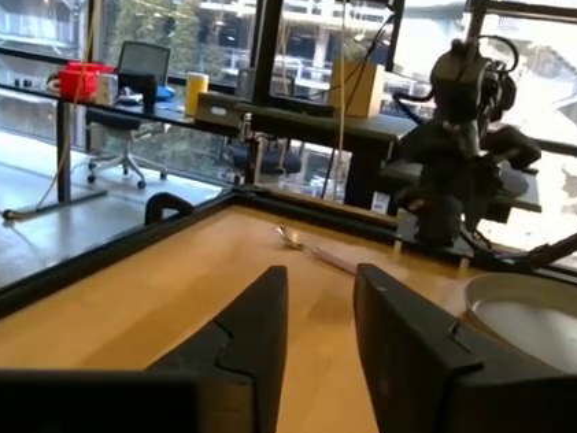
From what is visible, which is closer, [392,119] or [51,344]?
[51,344]

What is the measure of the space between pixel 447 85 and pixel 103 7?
365.9 cm

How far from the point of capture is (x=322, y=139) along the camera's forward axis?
42.32 inches

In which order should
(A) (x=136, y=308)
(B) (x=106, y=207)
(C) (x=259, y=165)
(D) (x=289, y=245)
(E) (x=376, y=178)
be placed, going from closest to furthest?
(A) (x=136, y=308), (D) (x=289, y=245), (E) (x=376, y=178), (C) (x=259, y=165), (B) (x=106, y=207)

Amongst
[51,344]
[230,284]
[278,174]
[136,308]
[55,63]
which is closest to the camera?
[51,344]

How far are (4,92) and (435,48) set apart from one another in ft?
13.30

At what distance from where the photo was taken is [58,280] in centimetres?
44.3

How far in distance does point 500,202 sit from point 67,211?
262.2 centimetres

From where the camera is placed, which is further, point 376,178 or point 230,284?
point 376,178

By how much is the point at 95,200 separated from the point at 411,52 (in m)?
2.63

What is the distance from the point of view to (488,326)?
51.0 centimetres

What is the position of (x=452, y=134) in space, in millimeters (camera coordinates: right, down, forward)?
(196, -98, 531)

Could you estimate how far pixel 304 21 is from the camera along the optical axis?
293.2cm

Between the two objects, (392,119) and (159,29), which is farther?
(159,29)

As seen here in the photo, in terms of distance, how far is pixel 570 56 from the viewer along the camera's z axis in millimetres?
2513

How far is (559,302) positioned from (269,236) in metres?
0.40

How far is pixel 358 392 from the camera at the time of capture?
363mm

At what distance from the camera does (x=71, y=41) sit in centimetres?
357.4

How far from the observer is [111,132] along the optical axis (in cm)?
348.8

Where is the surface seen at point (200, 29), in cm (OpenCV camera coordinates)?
(-64.7, -137.8, 323.2)

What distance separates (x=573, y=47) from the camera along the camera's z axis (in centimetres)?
249.3

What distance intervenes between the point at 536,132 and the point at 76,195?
9.887 ft

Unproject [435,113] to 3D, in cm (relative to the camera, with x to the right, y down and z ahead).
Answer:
(18.3, -13.0, 55.5)
